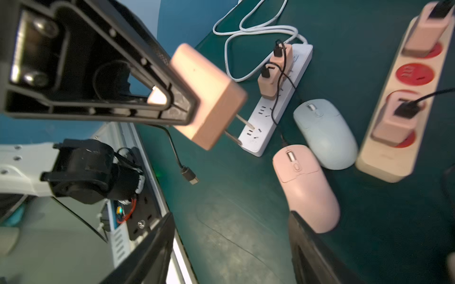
A crop window starts centred on the image; to bring it closer to the wireless mouse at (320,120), should it slide right or left? right
Would the wireless mouse need a longer hook than the black plug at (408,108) to pull it in to the camera? yes
Would it be a mistake to say the wireless mouse is farther from the camera than the black plug? no
If the black plug were turned to face the wireless mouse, would it be facing to the left or right in the photo? left
Would the test x < width / 2 evaluate to true for the black plug? no
